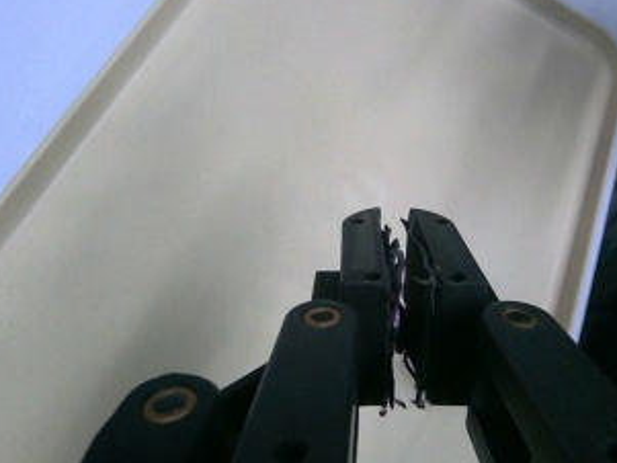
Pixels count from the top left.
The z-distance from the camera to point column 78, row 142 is 22 centimeters.
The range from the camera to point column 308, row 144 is 24 centimeters.
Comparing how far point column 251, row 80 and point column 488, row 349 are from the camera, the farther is point column 251, row 80.
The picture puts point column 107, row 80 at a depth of 22 centimeters.
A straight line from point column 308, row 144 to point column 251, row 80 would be 5 centimeters long.
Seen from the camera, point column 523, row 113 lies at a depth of 27 centimeters.
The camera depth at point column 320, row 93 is 25 centimeters.
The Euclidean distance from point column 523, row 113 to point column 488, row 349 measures 25 centimeters.
